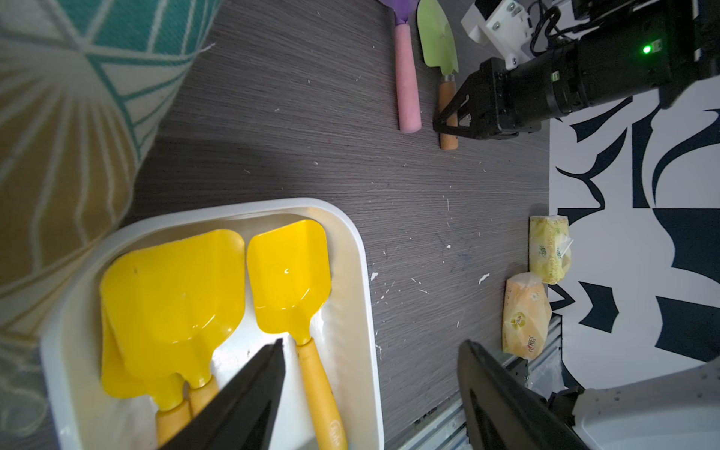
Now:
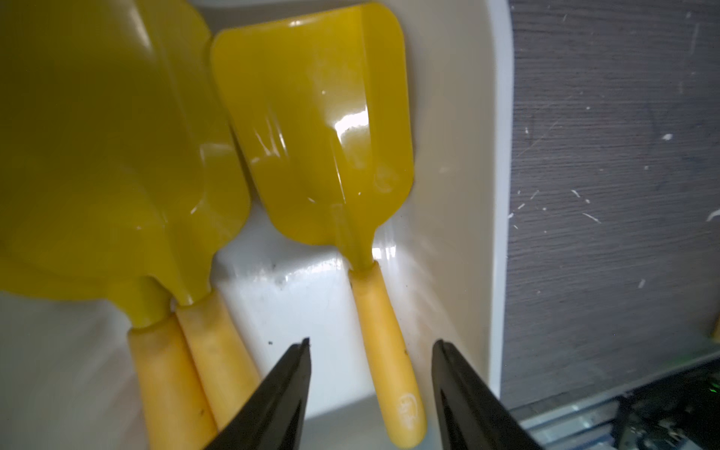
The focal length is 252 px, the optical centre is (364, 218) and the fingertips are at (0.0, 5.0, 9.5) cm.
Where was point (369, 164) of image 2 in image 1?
[307, 287]
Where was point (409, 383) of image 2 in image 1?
[335, 414]
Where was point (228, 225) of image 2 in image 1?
[227, 330]
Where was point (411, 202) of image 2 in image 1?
[330, 300]
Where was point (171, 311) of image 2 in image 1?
[184, 396]
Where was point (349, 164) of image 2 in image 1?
[298, 288]
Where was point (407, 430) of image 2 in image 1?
[336, 446]
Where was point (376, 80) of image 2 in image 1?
[313, 250]
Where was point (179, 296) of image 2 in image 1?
[193, 382]
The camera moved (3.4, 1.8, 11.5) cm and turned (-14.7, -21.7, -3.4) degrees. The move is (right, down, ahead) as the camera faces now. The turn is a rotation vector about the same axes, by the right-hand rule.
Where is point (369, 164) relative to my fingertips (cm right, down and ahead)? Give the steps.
In image 1: (307, 287)
Lens distortion: small, but non-square pixels can throw off triangulation
Estimated depth ~ 10.6 cm
Right of the camera ~ 0.2 cm
Down from the camera ~ -2.1 cm
From the fingertips = (right, down, depth) - fingertips = (0.2, -2.1, 10.6) - (0.0, 5.0, 9.5) = (0.2, -7.1, 1.1) cm
Would closing now pinch that exact spot? no
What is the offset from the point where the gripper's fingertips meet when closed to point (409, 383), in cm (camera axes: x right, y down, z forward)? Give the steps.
In image 1: (335, 414)
Lens distortion: small, but non-square pixels can throw off triangulation
Estimated depth ~ 13.4 cm
Right of the camera ~ 2.4 cm
Down from the camera ~ 8.3 cm
From the fingertips = (right, down, depth) - fingertips = (2.4, 8.3, 13.4) - (0.0, 5.0, 9.5) = (2.4, 3.3, 3.9) cm
Would closing now pinch that exact spot? no
